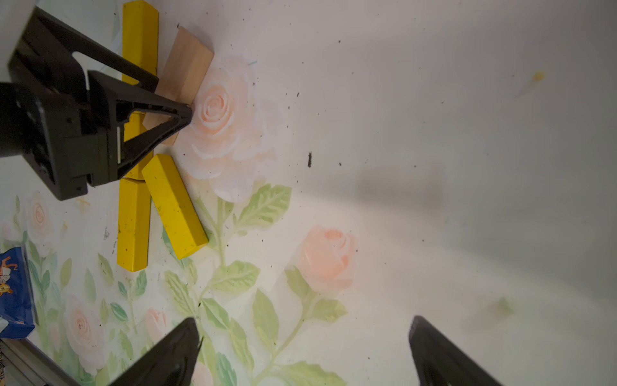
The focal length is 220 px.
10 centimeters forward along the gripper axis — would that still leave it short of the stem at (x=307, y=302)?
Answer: no
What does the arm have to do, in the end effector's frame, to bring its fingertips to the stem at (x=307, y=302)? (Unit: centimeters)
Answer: right by 0.2, down by 5.6, forward by 5.8
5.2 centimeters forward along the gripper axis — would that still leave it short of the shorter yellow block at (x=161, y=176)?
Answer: yes
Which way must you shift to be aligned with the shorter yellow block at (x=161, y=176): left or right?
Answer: left
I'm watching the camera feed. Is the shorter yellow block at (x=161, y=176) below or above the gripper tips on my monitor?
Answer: above
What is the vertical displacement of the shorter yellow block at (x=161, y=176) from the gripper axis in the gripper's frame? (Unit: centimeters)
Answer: up by 1.7
